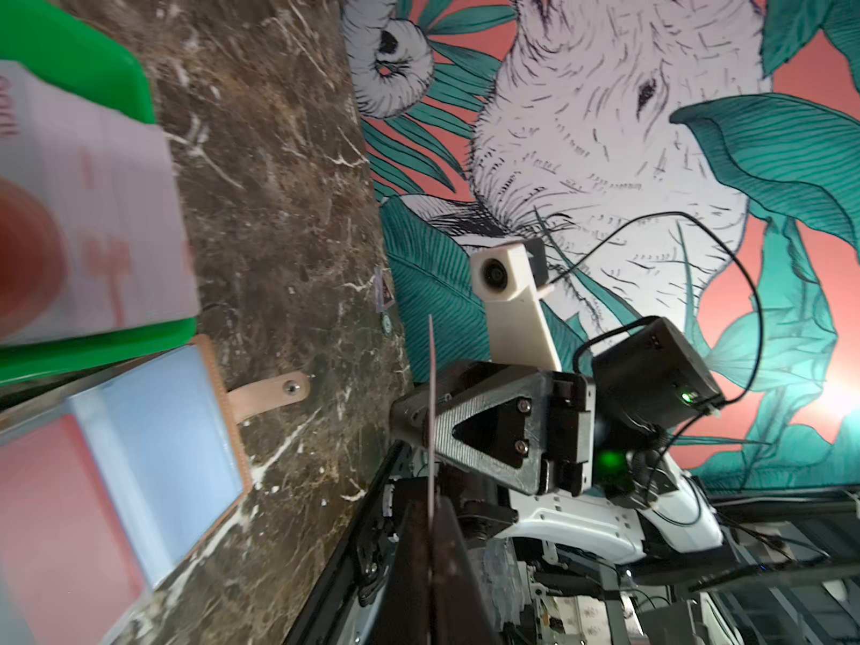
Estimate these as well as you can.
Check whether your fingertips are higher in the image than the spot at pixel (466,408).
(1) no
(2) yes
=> 1
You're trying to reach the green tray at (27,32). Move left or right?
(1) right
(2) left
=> 2
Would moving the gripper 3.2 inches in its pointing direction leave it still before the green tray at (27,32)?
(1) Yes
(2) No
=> 1
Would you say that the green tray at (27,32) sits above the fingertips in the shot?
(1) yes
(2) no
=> 1
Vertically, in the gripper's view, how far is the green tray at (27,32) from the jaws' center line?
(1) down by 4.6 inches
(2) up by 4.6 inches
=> 2
